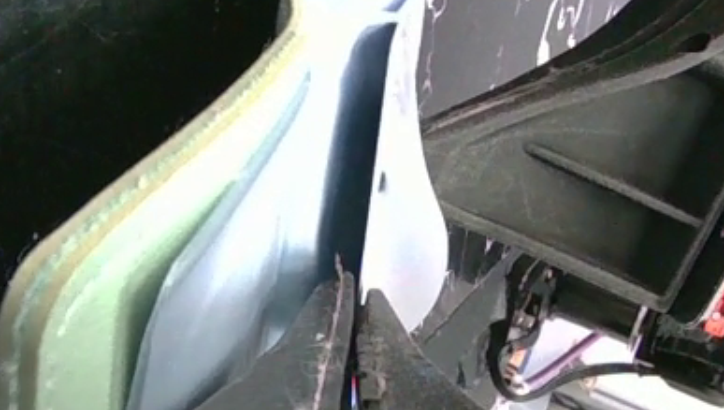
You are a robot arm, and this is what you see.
I want to know how far the point at (597, 124) is from the camera. I need it in centimeters. No need to be exact.
approximately 20 cm

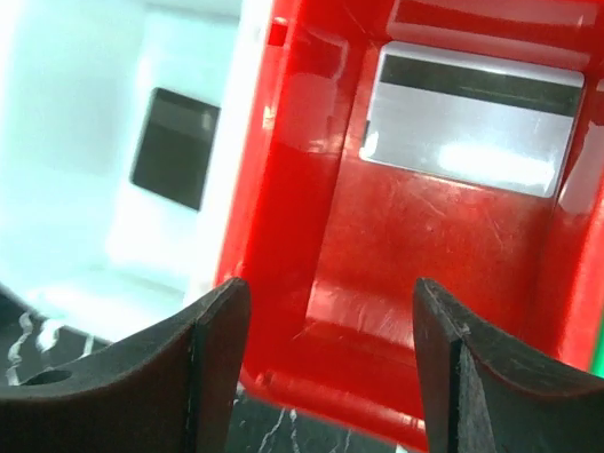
I want to know how far the point at (9, 195) is from the camera. I need it in centimeters. No need to be exact.
approximately 23 cm

